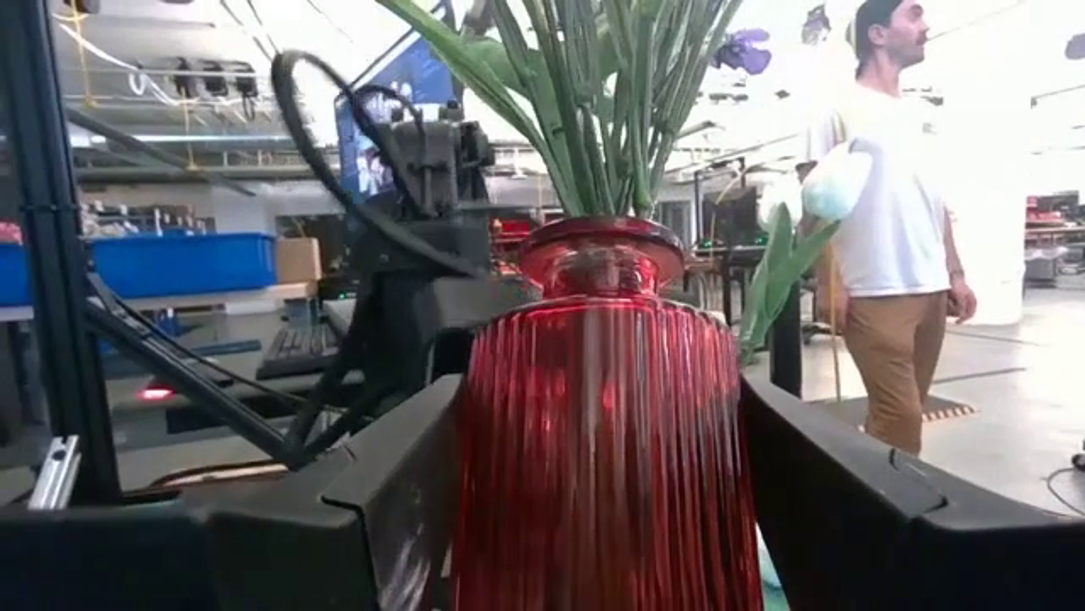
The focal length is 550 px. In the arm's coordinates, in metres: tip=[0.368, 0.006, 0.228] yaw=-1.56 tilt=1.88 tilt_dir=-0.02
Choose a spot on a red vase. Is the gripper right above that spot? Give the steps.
Red vase: pixel (602, 445)
Going straight down, the gripper lands at: (602, 401)
Gap right in the image ≈ -0.002 m
Gap up in the image ≈ -0.027 m
Image right, in the arm's axes = (cos(yaw), sin(yaw)) = (cos(-1.56), sin(-1.56)) = (0.011, -1.000)
Image up, in the arm's axes = (-sin(yaw), cos(yaw)) = (1.000, 0.011)
Move = gap right × image right + gap up × image up = -0.002 × (0.011, -1.000) + (-0.027) × (1.000, 0.011) = (-0.027, 0.002) m
New position = tip + move = (0.368, 0.006) + (-0.027, 0.002) = (0.341, 0.008) m
Length of the move = √((-0.027)² + 0.002²) = 0.027 m
Lined up (within 0.02 m)? 0.027 ≥ 0.02, so no
